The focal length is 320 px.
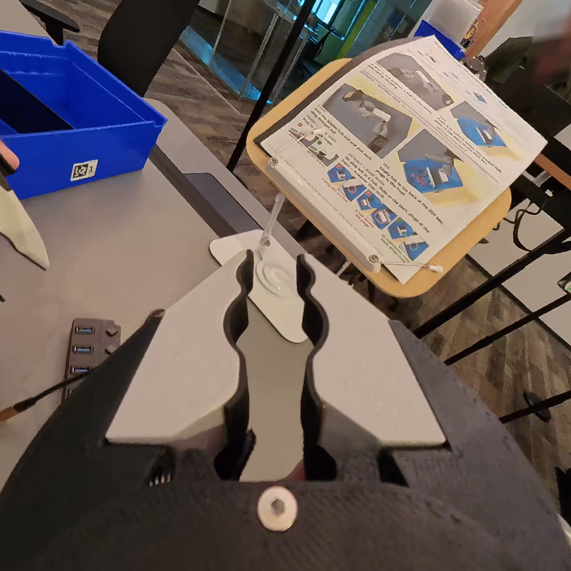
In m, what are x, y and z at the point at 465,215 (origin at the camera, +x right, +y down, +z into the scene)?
(0.239, -0.094, 0.437)

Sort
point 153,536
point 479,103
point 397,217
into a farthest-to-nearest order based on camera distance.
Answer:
point 479,103, point 397,217, point 153,536

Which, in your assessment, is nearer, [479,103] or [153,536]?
[153,536]

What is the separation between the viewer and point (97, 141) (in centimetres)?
42.7

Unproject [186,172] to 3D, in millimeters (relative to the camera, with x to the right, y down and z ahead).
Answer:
(-202, -230, 644)

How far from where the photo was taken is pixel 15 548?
0.05m

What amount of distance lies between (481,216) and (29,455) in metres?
0.51

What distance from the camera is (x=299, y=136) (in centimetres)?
46.9

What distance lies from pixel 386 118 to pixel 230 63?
15.088ft

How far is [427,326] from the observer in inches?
80.82

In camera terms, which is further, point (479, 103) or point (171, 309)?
point (479, 103)

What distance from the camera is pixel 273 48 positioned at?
380.2 cm

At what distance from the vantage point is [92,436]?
0.06m

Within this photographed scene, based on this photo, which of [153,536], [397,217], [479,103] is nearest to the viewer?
[153,536]

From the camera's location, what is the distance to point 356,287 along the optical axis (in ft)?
7.58

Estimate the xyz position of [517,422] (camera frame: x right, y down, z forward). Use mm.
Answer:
(1624, 960, 2320)

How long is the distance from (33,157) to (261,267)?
0.34m

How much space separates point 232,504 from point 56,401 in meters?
0.32

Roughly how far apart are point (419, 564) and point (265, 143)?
48.7 centimetres

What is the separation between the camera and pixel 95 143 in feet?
1.40

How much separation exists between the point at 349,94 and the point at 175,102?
9.086 feet

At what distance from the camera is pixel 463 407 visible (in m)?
0.07

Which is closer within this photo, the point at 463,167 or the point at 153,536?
the point at 153,536
